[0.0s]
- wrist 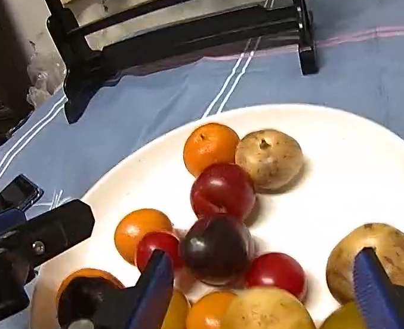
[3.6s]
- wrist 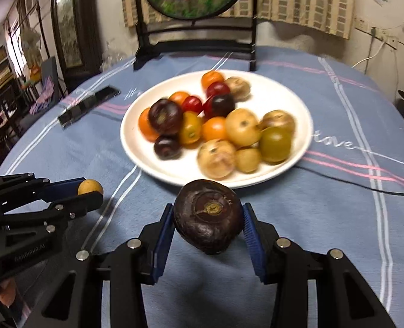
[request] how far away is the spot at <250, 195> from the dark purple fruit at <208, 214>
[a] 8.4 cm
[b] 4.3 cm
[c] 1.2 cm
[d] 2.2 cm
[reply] [a] 8.4 cm
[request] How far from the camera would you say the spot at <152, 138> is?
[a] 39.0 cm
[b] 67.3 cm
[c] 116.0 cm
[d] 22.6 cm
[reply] [d] 22.6 cm
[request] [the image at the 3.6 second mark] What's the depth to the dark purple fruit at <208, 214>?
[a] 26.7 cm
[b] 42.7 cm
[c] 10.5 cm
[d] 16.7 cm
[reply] [c] 10.5 cm
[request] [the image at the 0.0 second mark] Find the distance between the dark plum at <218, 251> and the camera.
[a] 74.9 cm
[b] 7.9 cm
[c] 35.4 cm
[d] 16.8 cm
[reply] [d] 16.8 cm
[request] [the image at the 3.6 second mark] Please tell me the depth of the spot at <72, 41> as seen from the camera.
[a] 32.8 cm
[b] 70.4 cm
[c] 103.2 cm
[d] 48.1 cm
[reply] [c] 103.2 cm
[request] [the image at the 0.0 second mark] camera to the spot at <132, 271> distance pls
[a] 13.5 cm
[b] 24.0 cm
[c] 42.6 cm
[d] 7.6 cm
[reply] [b] 24.0 cm
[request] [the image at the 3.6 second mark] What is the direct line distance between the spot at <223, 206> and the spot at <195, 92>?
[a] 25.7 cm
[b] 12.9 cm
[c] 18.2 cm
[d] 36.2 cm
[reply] [a] 25.7 cm
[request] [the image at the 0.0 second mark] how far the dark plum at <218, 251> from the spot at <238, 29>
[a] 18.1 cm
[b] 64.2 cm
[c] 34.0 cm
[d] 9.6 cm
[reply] [c] 34.0 cm
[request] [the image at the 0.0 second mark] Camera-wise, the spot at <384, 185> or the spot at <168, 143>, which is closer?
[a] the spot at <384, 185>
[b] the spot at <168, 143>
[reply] [a] the spot at <384, 185>
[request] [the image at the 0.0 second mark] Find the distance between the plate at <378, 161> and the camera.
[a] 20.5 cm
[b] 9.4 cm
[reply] [a] 20.5 cm
